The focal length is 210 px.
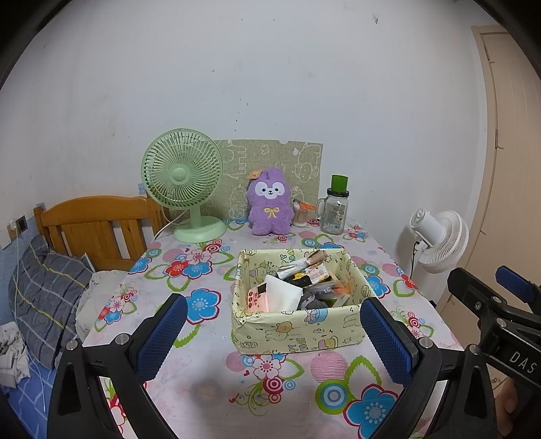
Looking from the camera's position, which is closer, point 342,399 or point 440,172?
point 342,399

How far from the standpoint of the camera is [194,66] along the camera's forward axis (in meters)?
0.49

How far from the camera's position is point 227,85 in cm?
54.6

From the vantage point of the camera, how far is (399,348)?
0.06 metres

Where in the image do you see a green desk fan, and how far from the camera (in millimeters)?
[183, 178], 455 millimeters

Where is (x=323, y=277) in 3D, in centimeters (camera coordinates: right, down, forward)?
(8.0, 6.6, 31.9)

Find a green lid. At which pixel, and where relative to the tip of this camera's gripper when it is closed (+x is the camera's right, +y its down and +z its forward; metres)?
(339, 183), offset (0.203, -0.192, 0.464)

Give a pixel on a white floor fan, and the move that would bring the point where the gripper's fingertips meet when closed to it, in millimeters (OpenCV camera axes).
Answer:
(443, 241), offset (687, -13, 500)

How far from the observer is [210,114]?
1.922ft

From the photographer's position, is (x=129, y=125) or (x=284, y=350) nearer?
(x=284, y=350)

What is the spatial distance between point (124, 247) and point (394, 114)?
1254 millimetres

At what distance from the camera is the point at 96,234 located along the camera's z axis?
0.68 meters

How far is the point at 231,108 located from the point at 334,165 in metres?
0.41

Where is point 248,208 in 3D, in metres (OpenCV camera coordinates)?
(-0.089, -0.099, 0.746)

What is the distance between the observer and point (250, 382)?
9.13 inches

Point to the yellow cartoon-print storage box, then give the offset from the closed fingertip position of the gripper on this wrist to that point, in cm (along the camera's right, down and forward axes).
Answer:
(298, 333), offset (3.3, 9.0, 11.5)

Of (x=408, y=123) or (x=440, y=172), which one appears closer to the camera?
(x=408, y=123)

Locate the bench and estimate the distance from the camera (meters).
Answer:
(104, 225), 0.676 meters

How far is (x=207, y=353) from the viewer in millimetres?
270

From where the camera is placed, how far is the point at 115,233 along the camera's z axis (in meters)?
0.72

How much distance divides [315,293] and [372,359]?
14.8 cm

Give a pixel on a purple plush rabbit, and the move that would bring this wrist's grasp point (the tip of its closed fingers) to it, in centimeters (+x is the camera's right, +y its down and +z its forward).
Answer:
(269, 206), offset (-0.8, -12.3, 48.9)

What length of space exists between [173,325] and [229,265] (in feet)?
1.32
